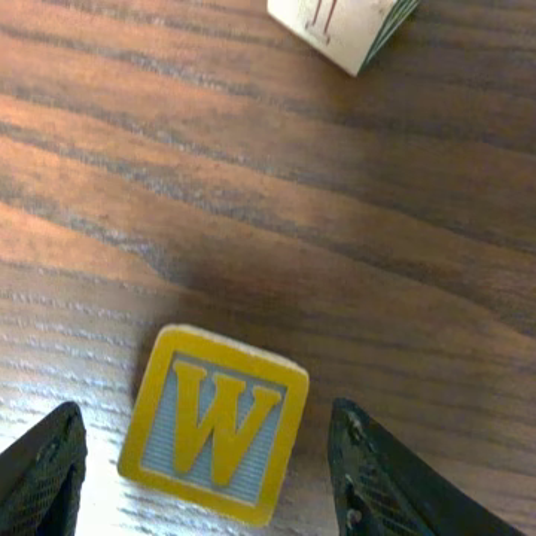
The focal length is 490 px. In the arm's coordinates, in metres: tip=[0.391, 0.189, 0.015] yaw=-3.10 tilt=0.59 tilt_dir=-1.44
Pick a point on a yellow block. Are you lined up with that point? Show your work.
Yellow block: pixel (224, 392)
Spot straight below the gripper: (196, 443)
Offset right in the picture ≈ 0.005 m
Offset up in the picture ≈ 0.010 m
Picture right, in the arm's axes = (cos(yaw), sin(yaw)) = (cos(-3.10), sin(-3.10)) = (-0.999, -0.042)
Picture up, in the arm's axes = (-sin(yaw), cos(yaw)) = (0.042, -0.999)
Move = offset right × picture right + offset up × picture up = 0.005 × (-0.999, -0.042) + 0.010 × (0.042, -0.999) = (-0.005, -0.010) m
New position = tip + move = (0.391, 0.189) + (-0.005, -0.010) = (0.386, 0.179) m
Length of the move = √((-0.005)² + (-0.010)²) = 0.011 m
Lined up (within 0.02 m)? 0.011 < 0.02, so yes
